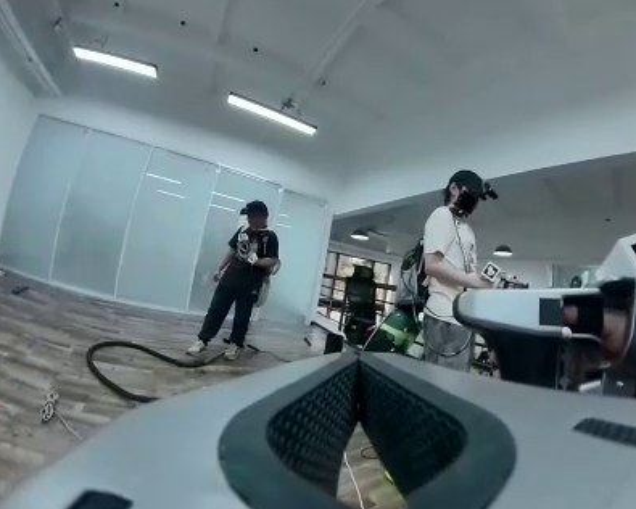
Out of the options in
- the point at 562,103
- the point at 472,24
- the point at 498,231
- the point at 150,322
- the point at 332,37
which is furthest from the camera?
the point at 498,231

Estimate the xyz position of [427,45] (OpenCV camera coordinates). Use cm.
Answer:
(124.4, -252.1, 212.3)

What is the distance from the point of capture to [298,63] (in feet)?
9.70

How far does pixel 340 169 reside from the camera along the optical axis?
4836mm

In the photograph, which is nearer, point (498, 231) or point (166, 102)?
point (166, 102)

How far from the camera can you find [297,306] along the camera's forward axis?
180.50 inches

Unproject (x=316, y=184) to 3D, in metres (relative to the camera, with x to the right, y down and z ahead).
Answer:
(-0.050, -1.365, 4.641)

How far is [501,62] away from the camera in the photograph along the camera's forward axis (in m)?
1.82

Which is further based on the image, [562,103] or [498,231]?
[498,231]

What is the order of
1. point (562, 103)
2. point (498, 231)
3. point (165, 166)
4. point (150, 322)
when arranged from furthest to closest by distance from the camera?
1. point (498, 231)
2. point (165, 166)
3. point (150, 322)
4. point (562, 103)

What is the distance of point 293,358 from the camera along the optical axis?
286.3cm

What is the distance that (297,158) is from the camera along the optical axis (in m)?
4.45

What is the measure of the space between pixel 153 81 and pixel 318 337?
5.11 m

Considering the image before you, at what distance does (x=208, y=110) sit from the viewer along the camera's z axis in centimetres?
371.3

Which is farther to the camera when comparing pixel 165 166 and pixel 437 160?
pixel 165 166

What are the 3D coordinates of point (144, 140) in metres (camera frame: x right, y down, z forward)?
(-2.863, -1.733, 3.350)

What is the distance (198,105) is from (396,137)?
3.42m

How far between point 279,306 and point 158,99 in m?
4.18

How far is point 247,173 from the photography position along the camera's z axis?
13.437 ft

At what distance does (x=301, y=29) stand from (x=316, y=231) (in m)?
3.32

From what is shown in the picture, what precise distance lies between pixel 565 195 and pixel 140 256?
8389mm

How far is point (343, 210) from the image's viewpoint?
448.3cm

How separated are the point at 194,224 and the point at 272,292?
1749 mm
